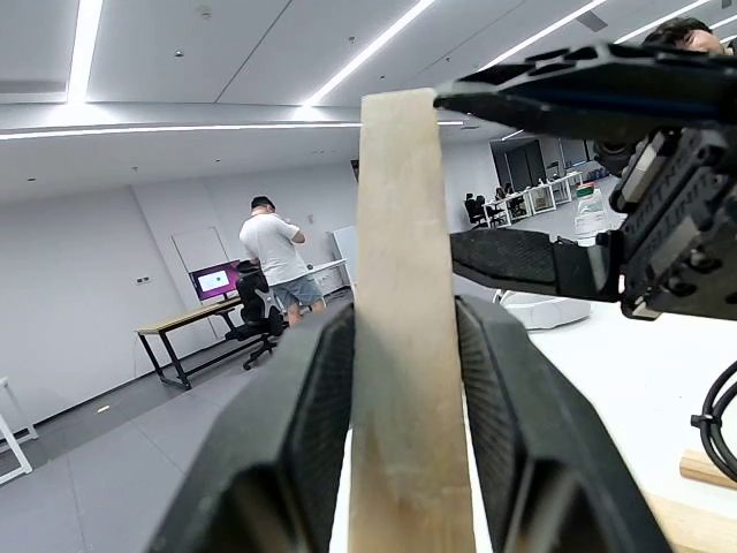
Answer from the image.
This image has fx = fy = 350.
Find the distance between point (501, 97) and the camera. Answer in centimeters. 10.5
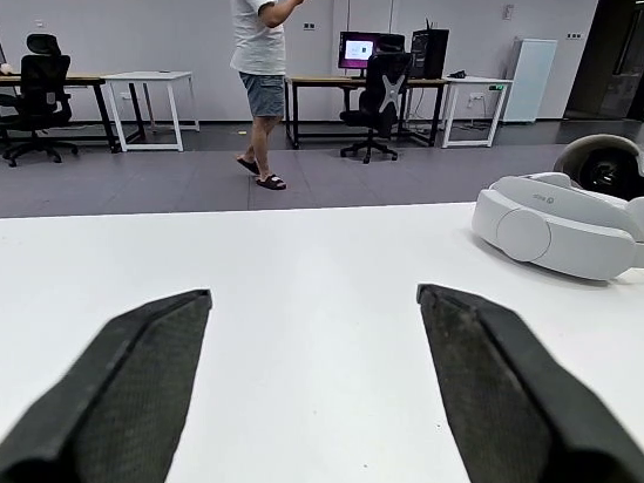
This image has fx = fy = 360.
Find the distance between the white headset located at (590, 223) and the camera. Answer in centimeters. 32.4
